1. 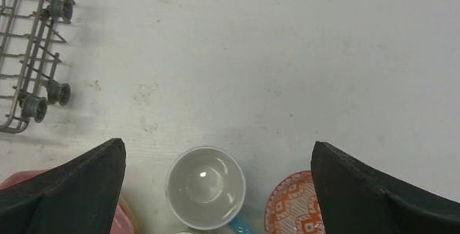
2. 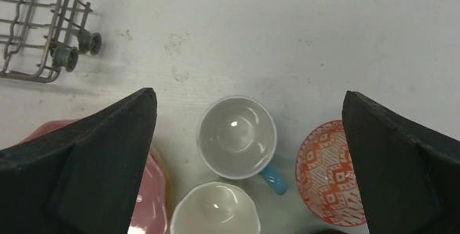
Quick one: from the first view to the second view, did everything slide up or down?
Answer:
up
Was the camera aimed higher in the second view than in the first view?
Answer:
no
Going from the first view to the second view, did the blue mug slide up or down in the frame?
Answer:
up
